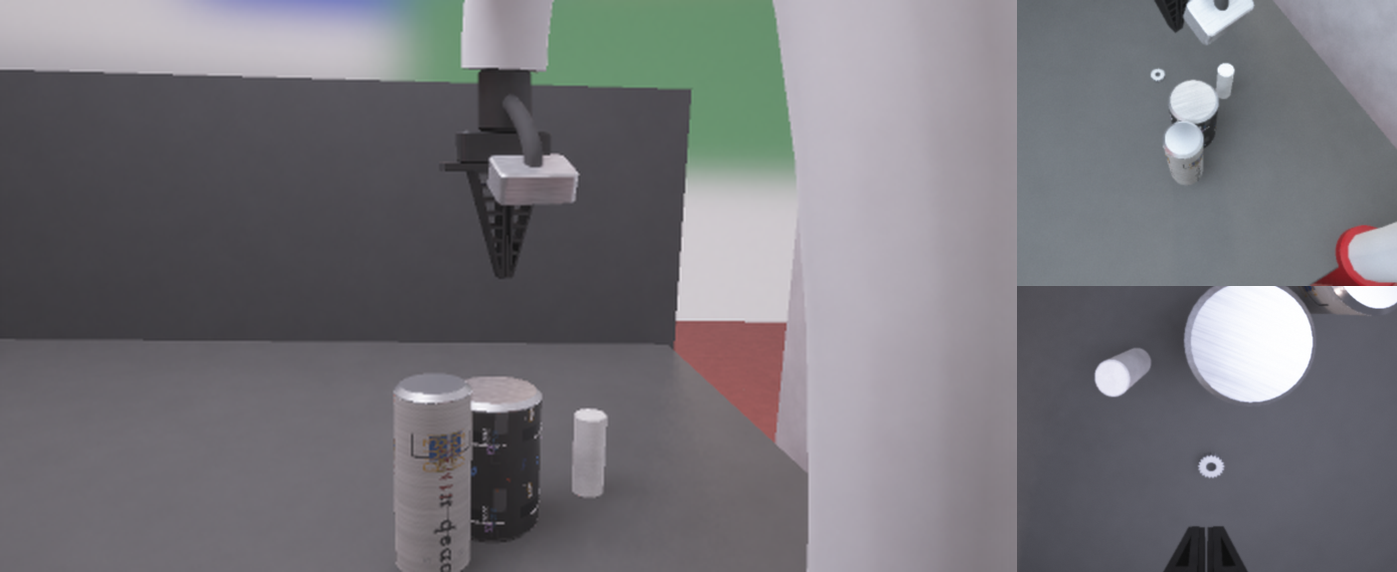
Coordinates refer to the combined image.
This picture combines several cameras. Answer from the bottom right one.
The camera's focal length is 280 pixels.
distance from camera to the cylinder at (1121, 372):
18.8 cm
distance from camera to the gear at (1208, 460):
28.5 cm
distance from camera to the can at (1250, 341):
14.1 cm
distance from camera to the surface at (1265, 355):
14.3 cm
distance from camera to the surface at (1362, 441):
28.2 cm
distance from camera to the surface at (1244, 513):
32.3 cm
